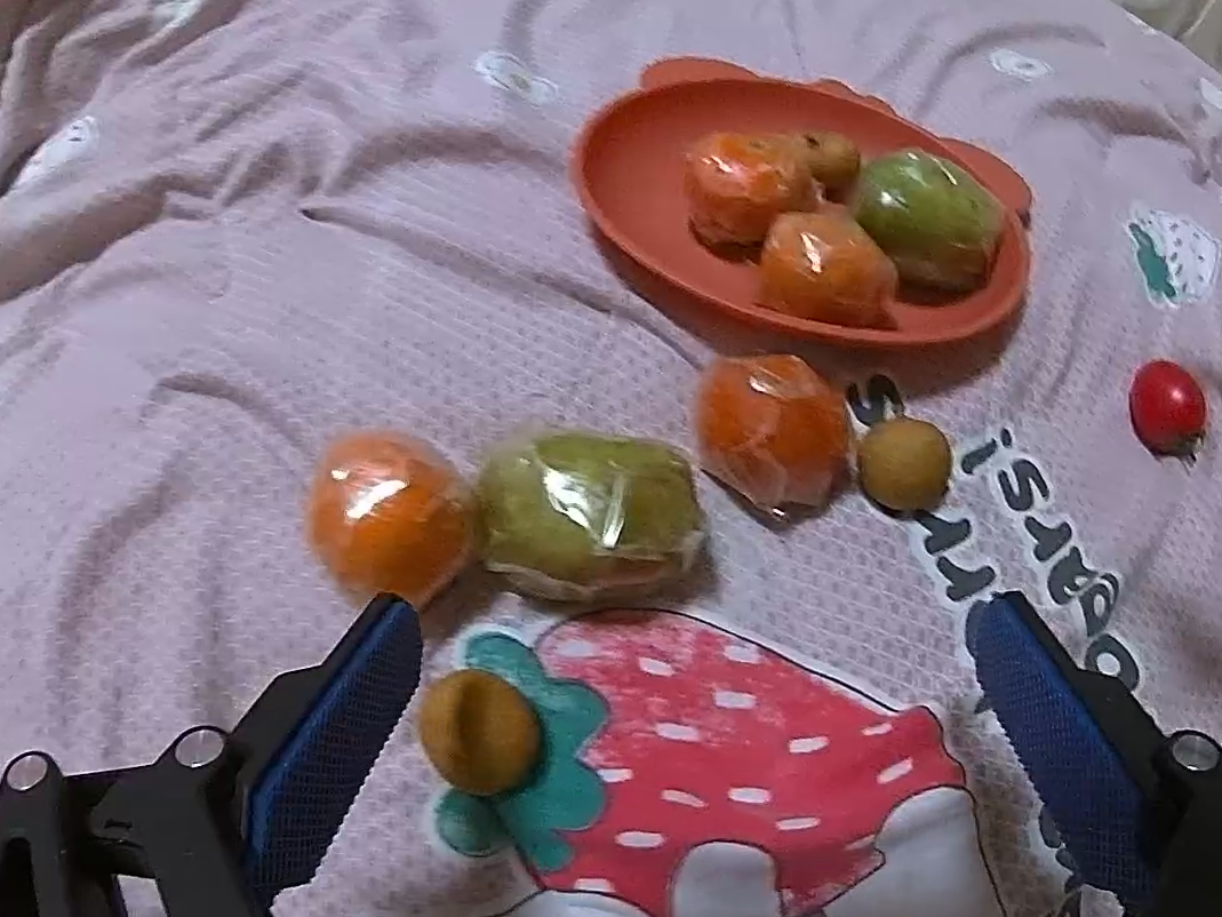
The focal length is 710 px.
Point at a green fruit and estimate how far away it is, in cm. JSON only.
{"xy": [590, 516], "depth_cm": 14.3}
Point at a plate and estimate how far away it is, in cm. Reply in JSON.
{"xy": [651, 222], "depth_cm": 22.4}
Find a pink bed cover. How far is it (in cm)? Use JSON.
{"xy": [239, 233], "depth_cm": 20.9}
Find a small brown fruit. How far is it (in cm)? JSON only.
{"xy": [479, 731], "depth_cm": 13.0}
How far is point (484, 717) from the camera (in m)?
0.131
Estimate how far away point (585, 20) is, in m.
0.292
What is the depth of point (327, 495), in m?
0.133
